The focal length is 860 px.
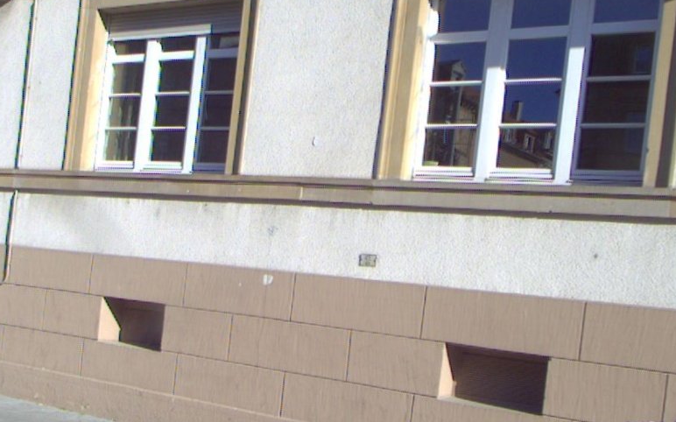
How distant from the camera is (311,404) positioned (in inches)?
283

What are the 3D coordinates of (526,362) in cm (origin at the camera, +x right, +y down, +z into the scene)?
(146, 114, 675)

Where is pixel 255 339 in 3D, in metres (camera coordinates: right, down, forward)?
(-0.73, 1.09, 7.55)

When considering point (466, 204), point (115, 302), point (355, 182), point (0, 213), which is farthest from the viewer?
point (0, 213)

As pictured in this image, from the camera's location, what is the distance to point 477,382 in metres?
6.88

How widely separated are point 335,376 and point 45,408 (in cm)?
328

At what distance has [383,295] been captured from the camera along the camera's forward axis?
7055mm

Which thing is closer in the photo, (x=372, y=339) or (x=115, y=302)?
(x=372, y=339)

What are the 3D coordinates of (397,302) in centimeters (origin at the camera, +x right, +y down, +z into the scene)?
(48, 71, 698)

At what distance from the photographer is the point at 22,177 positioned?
917 cm

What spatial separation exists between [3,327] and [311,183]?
4.03 meters

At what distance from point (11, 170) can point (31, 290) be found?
1.34 metres

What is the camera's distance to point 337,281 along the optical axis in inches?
286

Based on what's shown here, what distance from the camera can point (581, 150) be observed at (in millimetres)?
6802

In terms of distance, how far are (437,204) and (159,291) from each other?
2870mm

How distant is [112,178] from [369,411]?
348 cm

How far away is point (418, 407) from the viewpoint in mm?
6760

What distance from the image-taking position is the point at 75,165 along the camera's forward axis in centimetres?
891

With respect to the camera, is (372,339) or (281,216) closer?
(372,339)

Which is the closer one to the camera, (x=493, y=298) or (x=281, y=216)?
(x=493, y=298)

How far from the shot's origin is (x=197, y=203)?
8.08 metres

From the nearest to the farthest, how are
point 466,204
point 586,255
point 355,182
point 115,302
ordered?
point 586,255
point 466,204
point 355,182
point 115,302

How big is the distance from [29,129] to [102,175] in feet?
3.72
